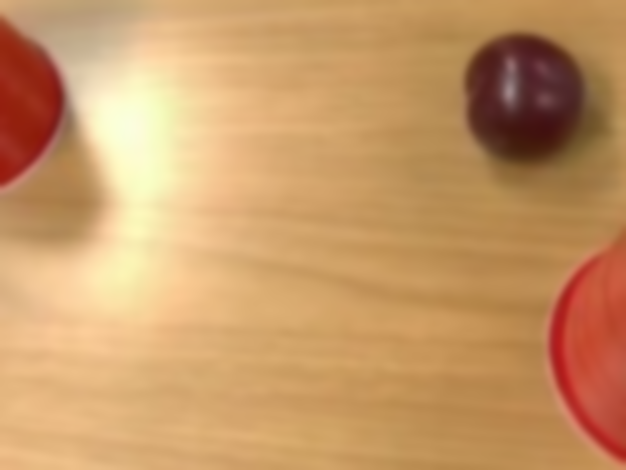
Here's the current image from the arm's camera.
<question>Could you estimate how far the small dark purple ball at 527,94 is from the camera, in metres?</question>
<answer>about 0.363 m</answer>
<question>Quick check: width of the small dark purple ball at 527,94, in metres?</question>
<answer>about 0.049 m</answer>
